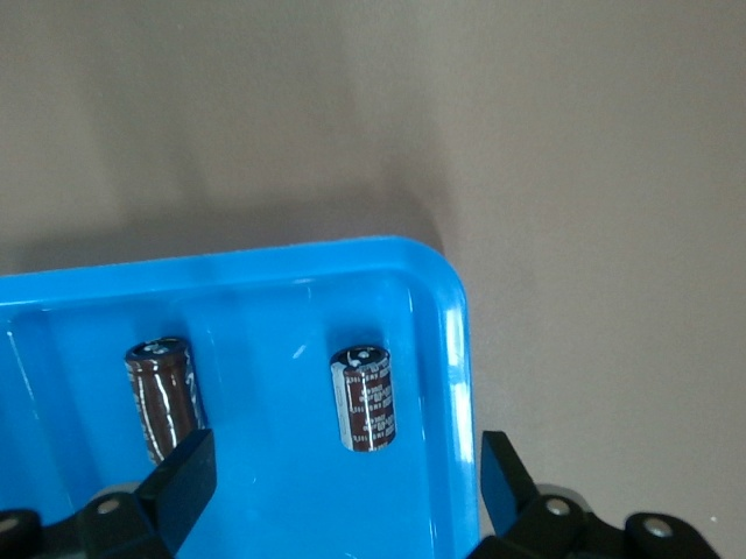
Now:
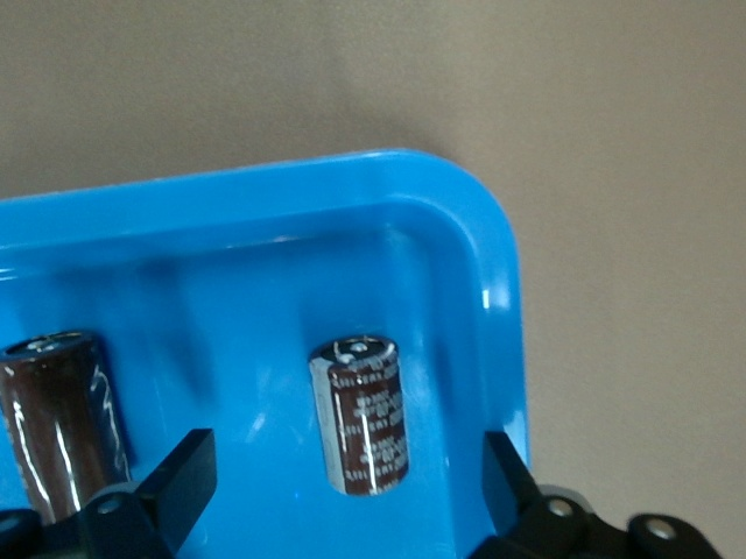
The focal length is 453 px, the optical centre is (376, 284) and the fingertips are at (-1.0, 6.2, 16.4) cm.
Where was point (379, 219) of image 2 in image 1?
[376, 275]
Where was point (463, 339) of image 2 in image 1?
[432, 353]
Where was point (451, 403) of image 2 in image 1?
[426, 393]
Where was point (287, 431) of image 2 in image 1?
[314, 407]
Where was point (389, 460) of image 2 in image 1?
[382, 429]
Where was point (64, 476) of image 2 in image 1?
[169, 433]
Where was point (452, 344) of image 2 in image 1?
[426, 355]
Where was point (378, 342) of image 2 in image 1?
[376, 351]
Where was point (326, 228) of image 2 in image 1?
[340, 278]
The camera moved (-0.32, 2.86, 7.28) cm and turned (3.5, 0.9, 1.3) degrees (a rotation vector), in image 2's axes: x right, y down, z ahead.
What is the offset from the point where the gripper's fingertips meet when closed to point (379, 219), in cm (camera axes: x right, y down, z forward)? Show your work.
Same point in image 1: (376, 275)
Lens distortion: small
With the camera's turn undone = (376, 275) rotated by (-3.5, -0.9, -1.3) degrees = (369, 303)
Parallax in y = 303 - 219 = 84 px
Pixels from centre = 303 - 284 = 19 px
Depth = (focal length * move down - pixels from centre * move ahead) / parallax = (453 * 2.86 - 19 * 7.28) / 84 = (1295.58 - 138.32) / 84 = 1157.26 / 84 = 13.8 cm
Right of the camera = (x - centre x) * depth / focal length = (379 - 376) * 13.8 / 453 = 0.1 cm
Down from the camera = (y - centre y) * depth / focal length = (219 - 284) * 13.8 / 453 = -2.0 cm
From the fingertips = (right, down, depth) - fingertips = (0.1, -2.0, 13.8) - (-1.0, 6.2, 16.4) = (1.1, -8.2, -2.6) cm
Would closing now pinch that exact spot? no
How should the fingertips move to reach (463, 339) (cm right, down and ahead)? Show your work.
Same point in image 1: (432, 353)
Lens distortion: small
With the camera's turn undone = (432, 353) rotated by (-3.5, -0.9, -1.3) degrees = (427, 380)
Parallax in y = 380 - 339 = 41 px
Pixels from centre = 380 - 284 = 96 px
Depth = (focal length * move down - pixels from centre * move ahead) / parallax = (453 * 2.86 - 96 * 7.28) / 41 = (1295.58 - 698.88) / 41 = 596.7 / 41 = 14.6 cm
Right of the camera = (x - centre x) * depth / focal length = (463 - 376) * 14.6 / 453 = 2.8 cm
Down from the camera = (y - centre y) * depth / focal length = (339 - 284) * 14.6 / 453 = 1.8 cm
From the fingertips = (right, down, depth) - fingertips = (2.8, 1.8, 14.6) - (-1.0, 6.2, 16.4) = (3.8, -4.4, -1.8) cm
Would closing now pinch that exact spot? no
